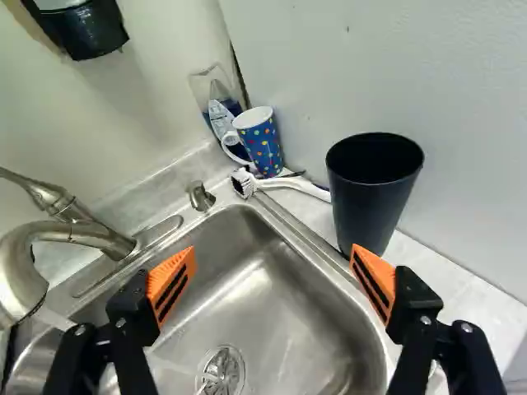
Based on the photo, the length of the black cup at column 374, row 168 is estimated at 16.1 cm.
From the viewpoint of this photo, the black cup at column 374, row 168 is 24.3 cm away.
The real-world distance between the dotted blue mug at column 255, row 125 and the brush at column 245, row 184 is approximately 12.4 cm.
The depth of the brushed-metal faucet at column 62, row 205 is 31.6 cm.
